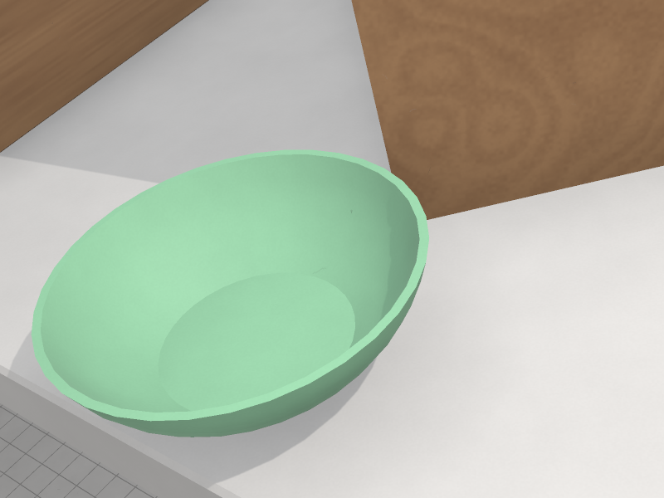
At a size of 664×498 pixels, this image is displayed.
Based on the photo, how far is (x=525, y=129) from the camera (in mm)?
347

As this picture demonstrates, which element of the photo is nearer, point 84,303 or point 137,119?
point 84,303

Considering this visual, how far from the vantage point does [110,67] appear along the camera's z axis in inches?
20.93

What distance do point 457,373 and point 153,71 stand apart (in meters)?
0.29

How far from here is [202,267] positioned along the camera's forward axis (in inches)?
14.13

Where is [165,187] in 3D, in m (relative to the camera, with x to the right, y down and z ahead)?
(-0.061, -0.022, 0.357)

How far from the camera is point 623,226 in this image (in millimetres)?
339

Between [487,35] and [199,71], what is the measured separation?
0.23 meters

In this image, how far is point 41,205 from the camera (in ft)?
1.45

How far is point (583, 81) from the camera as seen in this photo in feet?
1.10

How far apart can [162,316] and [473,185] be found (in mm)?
123

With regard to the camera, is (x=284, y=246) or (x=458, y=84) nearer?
(x=458, y=84)

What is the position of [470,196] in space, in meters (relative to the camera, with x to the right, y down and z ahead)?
(0.051, -0.020, 0.362)

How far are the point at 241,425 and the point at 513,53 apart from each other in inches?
6.11

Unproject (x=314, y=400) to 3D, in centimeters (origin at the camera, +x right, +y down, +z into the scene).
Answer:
(-0.5, 4.2, 27.2)

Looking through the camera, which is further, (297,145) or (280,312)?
(297,145)

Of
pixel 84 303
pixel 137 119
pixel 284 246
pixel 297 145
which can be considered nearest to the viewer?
pixel 84 303

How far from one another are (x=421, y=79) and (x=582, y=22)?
0.06 metres

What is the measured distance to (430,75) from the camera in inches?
13.04

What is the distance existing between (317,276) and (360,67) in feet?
0.53

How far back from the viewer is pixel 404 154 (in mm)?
349

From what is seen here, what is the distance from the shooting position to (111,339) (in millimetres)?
331

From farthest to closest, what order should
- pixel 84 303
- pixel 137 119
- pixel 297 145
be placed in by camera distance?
pixel 137 119 > pixel 297 145 > pixel 84 303
